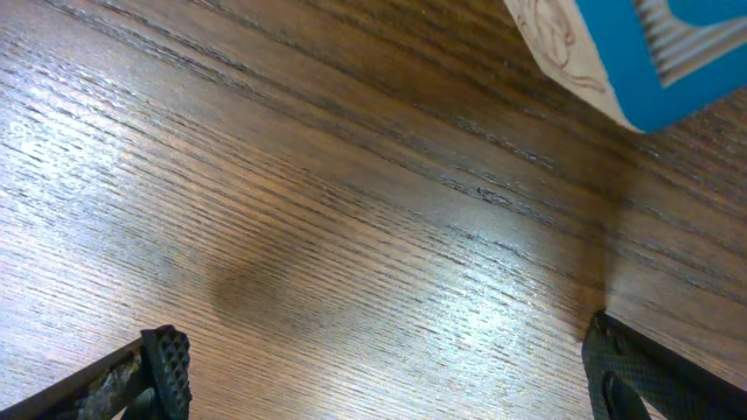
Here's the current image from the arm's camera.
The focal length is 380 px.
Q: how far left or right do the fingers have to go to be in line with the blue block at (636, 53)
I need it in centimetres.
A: Approximately 2.6 centimetres to the right.
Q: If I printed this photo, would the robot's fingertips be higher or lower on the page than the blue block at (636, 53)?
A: In the photo, the robot's fingertips appear lower than the blue block at (636, 53).
